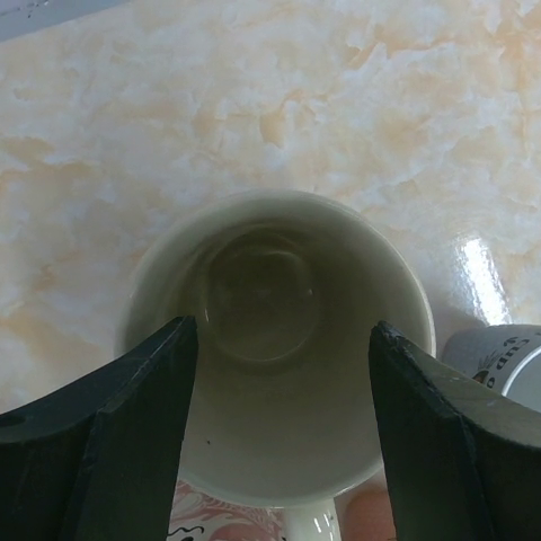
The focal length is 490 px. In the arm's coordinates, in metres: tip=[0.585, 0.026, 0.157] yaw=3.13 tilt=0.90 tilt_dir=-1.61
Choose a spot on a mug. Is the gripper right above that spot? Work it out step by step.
Mug: pixel (285, 275)
Where the gripper would land: (270, 311)
Offset right in the image ≈ 0.009 m
Offset up in the image ≈ 0.019 m
Image right, in the arm's axes = (cos(yaw), sin(yaw)) = (cos(3.13), sin(3.13)) = (-1.000, 0.012)
Image up, in the arm's axes = (-sin(yaw), cos(yaw)) = (-0.012, -1.000)
Move = offset right × image right + offset up × image up = 0.009 × (-1.000, 0.012) + 0.019 × (-0.012, -1.000) = (-0.009, -0.019) m
New position = tip + move = (0.585, 0.026) + (-0.009, -0.019) = (0.576, 0.007) m
Distance to move = √((-0.009)² + (-0.019)²) = 0.021 m
Lined up (within 0.02 m)? 0.021 ≥ 0.02, so no
